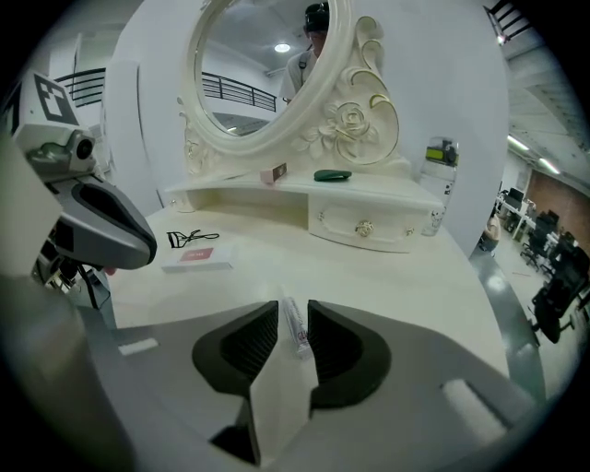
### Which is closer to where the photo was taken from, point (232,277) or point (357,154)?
point (232,277)

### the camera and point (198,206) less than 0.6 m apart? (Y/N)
Y

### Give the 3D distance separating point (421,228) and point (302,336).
~0.198 m

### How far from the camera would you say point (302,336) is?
~0.096 m

